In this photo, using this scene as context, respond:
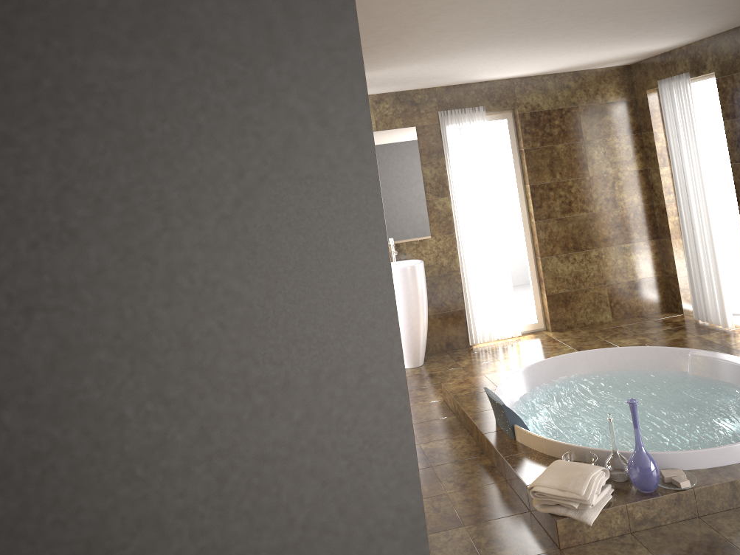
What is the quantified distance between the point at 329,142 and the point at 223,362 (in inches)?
31.3

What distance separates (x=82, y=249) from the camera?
2076 millimetres

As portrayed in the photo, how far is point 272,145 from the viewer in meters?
2.11

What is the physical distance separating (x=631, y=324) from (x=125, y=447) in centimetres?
527

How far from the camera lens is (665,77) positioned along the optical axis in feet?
18.8

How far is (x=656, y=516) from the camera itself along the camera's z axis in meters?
3.18

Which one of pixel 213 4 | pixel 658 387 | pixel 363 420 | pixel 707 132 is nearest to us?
pixel 213 4

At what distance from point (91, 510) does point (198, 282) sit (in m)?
0.75

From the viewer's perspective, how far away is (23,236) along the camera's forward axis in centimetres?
205

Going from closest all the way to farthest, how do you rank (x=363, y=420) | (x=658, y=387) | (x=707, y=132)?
(x=363, y=420) < (x=658, y=387) < (x=707, y=132)

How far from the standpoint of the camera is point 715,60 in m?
5.03

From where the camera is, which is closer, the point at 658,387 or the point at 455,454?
the point at 455,454

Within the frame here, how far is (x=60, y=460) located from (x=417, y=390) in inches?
138

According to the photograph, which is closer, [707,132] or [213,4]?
[213,4]

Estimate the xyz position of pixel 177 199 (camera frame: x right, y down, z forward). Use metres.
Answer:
(-0.63, -0.25, 2.09)

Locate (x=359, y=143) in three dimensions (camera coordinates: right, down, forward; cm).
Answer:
(-4, -45, 215)

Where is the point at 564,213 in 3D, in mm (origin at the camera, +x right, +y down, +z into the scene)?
(1913, -622, 6308)

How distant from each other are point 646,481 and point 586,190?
3702 millimetres

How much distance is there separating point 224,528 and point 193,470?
0.21m

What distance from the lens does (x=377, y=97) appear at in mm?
5895

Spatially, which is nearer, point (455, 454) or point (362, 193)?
point (362, 193)

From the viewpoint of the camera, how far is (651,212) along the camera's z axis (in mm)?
6435

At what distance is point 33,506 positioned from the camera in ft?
7.11
